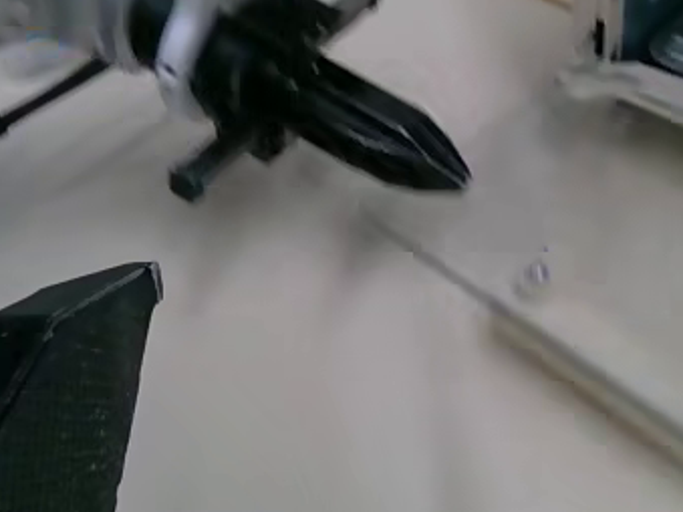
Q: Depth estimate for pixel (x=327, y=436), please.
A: roughly 0.275m
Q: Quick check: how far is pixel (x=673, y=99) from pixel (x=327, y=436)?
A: roughly 0.197m
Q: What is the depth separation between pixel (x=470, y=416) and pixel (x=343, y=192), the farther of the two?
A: roughly 0.095m
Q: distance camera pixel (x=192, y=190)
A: roughly 0.317m
